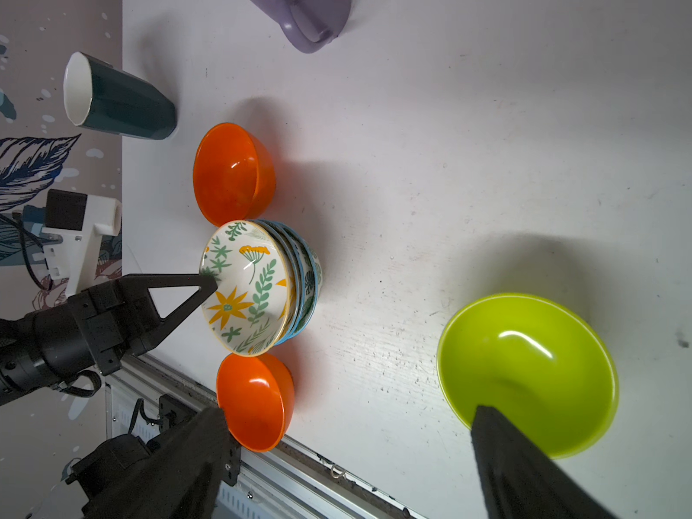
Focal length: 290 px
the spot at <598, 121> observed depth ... 216 millimeters.
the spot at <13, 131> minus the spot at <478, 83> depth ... 211 millimeters.
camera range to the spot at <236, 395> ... 373 millimeters.
